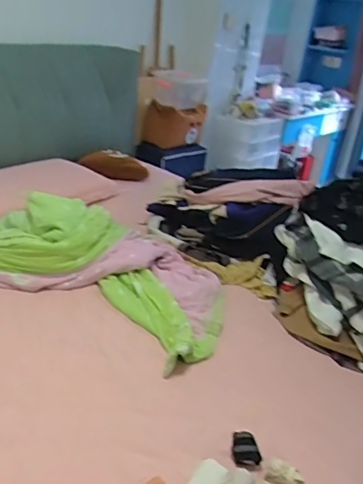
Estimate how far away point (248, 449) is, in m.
0.997
